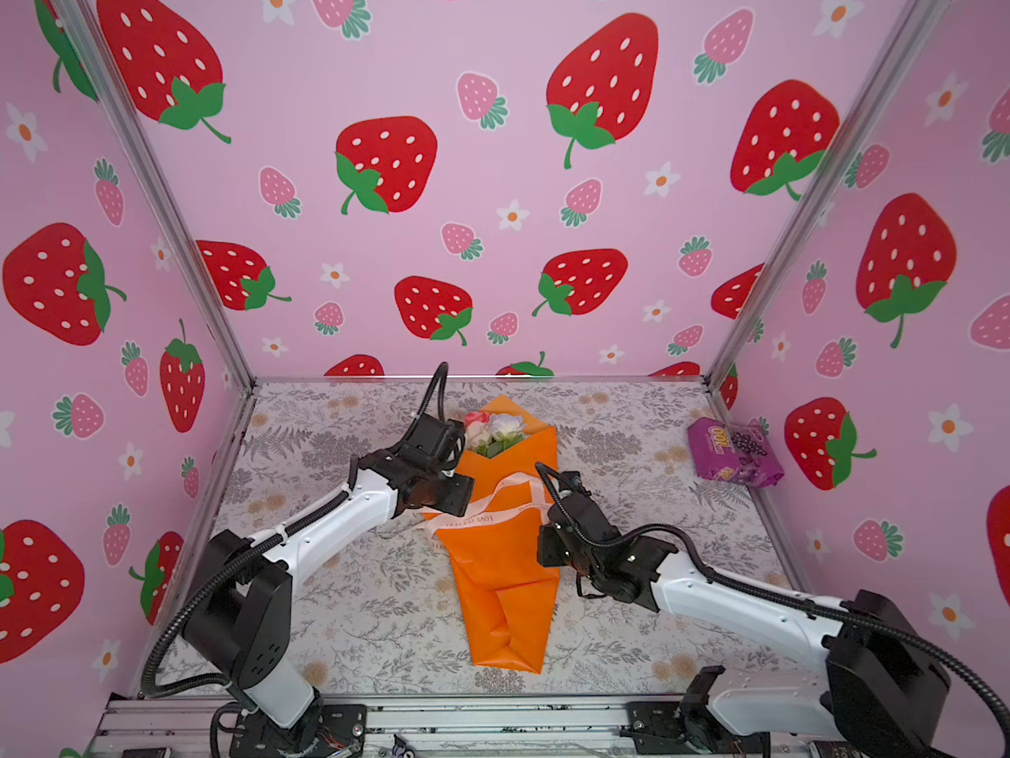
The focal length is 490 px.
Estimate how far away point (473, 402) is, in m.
1.200
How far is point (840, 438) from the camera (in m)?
0.875
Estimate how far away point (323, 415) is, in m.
1.176
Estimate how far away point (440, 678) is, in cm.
80.6
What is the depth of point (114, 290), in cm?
79.8
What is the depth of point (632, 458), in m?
1.089
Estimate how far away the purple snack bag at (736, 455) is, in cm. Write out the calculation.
Physical size: about 13.1 cm
Edges: (735, 485), (737, 425)
Apparent size = sqrt((737 - 735)^2 + (485 - 425)^2) = 60 px
Distance from the camera = focal length * physical size / apparent size = 490 * 13.1 / 60 = 107.0 cm
